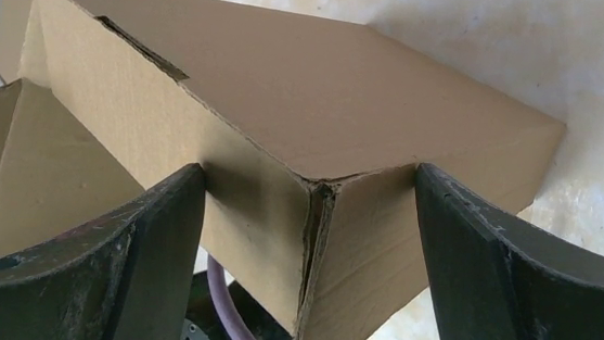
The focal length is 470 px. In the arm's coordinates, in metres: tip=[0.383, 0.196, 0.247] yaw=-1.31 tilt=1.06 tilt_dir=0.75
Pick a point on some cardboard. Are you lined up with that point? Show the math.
Cardboard: pixel (280, 97)
Going straight down, the gripper lands at: (311, 173)
Offset right in the image ≈ -0.014 m
Offset up in the image ≈ 0.024 m
Image right, in the arm's axes = (cos(yaw), sin(yaw)) = (cos(-1.31), sin(-1.31)) = (0.258, -0.966)
Image up, in the arm's axes = (-sin(yaw), cos(yaw)) = (0.966, 0.258)
Move = offset right × image right + offset up × image up = -0.014 × (0.258, -0.966) + 0.024 × (0.966, 0.258) = (0.020, 0.020) m
Target = tip + move = (0.383, 0.196) + (0.020, 0.020) = (0.403, 0.216) m
Distance to move = √(0.020² + 0.020²) = 0.028 m
Lined up (within 0.02 m)? 0.028 ≥ 0.02, so no
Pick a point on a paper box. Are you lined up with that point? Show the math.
Paper box: pixel (2, 175)
Going straight down, the gripper lands at: (311, 173)
Offset right in the image ≈ -0.207 m
Offset up in the image ≈ -0.017 m
Image right, in the arm's axes = (cos(yaw), sin(yaw)) = (cos(-1.31), sin(-1.31)) = (0.258, -0.966)
Image up, in the arm's axes = (-sin(yaw), cos(yaw)) = (0.966, 0.258)
Move = offset right × image right + offset up × image up = -0.207 × (0.258, -0.966) + (-0.017) × (0.966, 0.258) = (-0.070, 0.196) m
Target = tip + move = (0.383, 0.196) + (-0.070, 0.196) = (0.313, 0.392) m
Distance to move = √((-0.070)² + 0.196²) = 0.208 m
Lined up (within 0.02 m)? 0.208 ≥ 0.02, so no
